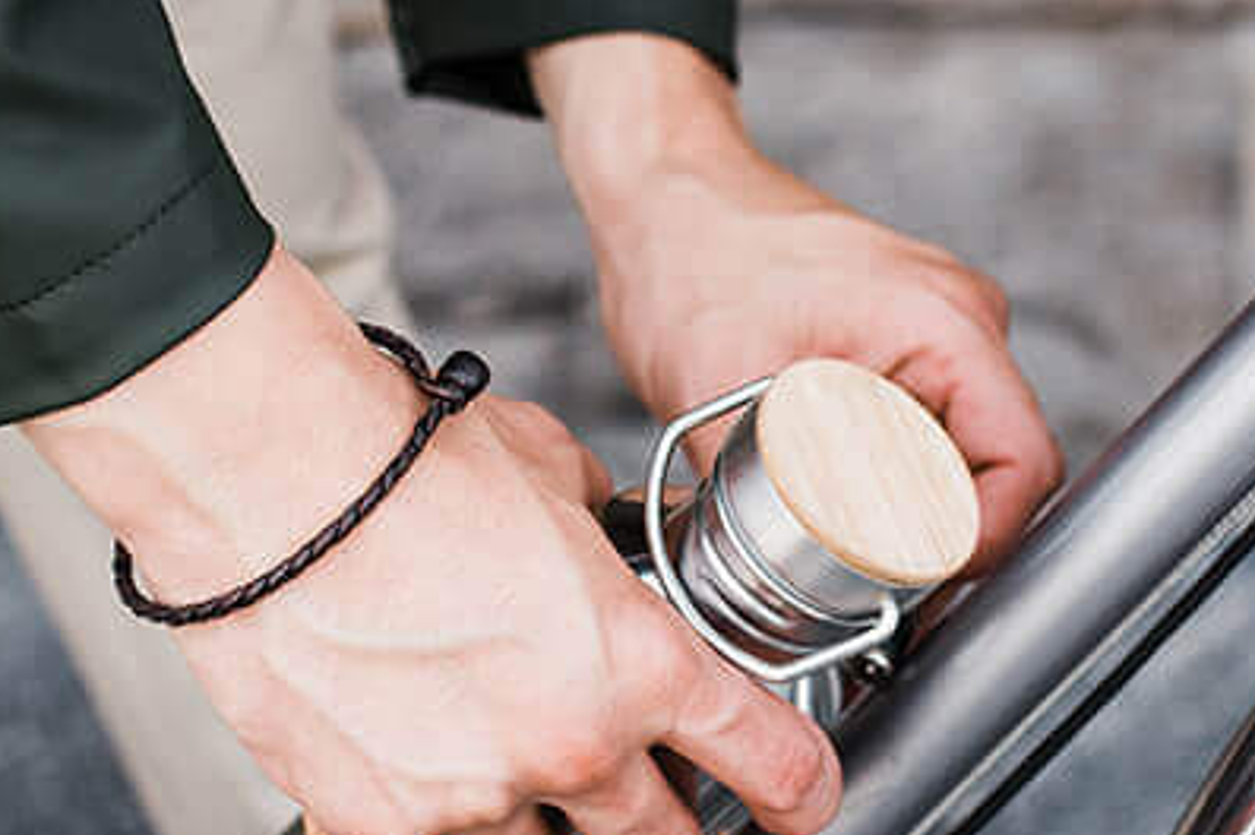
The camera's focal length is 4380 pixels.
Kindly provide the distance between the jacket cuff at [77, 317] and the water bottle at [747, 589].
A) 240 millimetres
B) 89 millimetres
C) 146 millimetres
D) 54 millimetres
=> C
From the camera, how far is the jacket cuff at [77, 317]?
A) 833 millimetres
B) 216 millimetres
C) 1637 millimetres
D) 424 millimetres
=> A
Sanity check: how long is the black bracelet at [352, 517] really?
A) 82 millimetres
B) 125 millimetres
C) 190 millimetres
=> A
